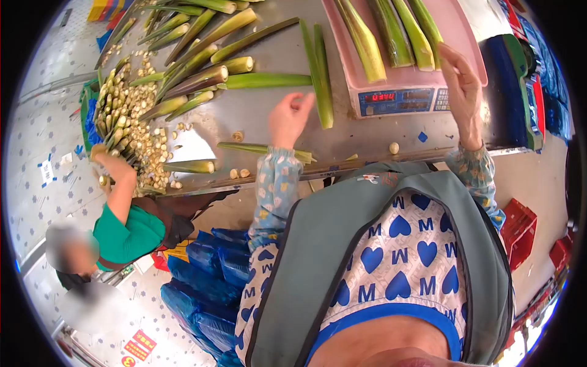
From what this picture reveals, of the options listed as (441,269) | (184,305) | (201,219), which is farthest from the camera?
(201,219)

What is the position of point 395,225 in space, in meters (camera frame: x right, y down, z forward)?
(0.113, 0.049, 0.183)

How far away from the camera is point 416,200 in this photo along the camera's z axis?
191 mm

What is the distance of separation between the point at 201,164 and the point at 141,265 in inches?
75.70

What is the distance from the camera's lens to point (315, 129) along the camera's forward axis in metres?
0.485

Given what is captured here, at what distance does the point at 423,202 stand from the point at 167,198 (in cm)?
83.6

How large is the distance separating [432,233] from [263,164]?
11.93 inches

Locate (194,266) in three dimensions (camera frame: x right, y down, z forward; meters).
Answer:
(-0.743, 0.636, 1.160)

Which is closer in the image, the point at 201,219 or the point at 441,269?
the point at 441,269

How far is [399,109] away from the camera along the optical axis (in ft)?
1.181

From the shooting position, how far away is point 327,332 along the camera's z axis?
130 millimetres

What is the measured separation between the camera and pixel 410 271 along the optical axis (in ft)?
0.448

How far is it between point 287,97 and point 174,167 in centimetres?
55.6

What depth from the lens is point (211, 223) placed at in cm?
177.4

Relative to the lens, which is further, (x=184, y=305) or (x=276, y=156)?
(x=184, y=305)

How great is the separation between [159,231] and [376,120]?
855mm

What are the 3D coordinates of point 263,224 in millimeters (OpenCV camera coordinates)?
(-60, 85, 366)

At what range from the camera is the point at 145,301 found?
5.278 ft

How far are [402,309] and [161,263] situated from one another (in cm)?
298.7

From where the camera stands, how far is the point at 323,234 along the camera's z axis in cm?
19.9

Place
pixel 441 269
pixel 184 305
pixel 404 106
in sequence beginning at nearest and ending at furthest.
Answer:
pixel 441 269 < pixel 404 106 < pixel 184 305

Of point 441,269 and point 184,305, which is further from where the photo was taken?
point 184,305

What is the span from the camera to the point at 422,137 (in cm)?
39.1
